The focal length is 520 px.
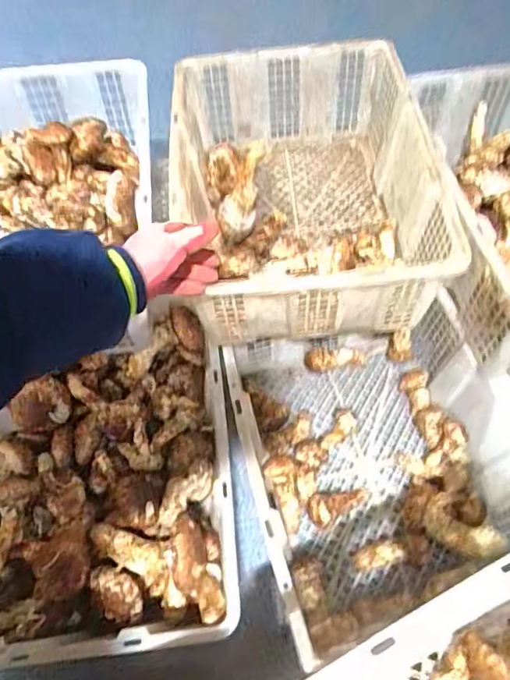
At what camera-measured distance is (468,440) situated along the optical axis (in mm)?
773

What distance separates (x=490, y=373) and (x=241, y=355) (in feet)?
1.24

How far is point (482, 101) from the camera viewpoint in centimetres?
83.3

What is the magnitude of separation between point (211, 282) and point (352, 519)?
0.41m

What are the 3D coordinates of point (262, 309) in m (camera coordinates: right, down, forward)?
(0.009, -0.038, 0.661)

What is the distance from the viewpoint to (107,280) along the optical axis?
418 millimetres

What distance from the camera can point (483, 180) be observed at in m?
0.74

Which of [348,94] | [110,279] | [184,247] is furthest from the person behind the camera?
[348,94]

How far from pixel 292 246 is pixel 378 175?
23.2cm

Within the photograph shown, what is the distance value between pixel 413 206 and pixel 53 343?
0.53 meters

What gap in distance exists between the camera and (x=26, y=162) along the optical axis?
76.5cm

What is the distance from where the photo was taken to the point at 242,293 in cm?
60.8

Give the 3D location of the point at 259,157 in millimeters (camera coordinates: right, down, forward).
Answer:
(6, -242, 687)

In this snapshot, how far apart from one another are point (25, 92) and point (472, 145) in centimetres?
74.6

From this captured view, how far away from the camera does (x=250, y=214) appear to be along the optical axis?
0.75 m

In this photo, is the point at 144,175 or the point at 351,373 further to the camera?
the point at 351,373

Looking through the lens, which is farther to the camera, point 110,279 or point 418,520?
point 418,520

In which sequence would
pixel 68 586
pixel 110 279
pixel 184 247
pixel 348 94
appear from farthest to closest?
pixel 348 94 → pixel 68 586 → pixel 184 247 → pixel 110 279

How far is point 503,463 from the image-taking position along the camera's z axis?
0.70 meters

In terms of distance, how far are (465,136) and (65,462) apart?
0.81 m

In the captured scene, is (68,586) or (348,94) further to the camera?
(348,94)

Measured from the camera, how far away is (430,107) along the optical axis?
0.85 metres

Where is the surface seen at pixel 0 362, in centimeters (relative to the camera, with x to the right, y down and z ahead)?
(-18.6, 1.6, 37.8)
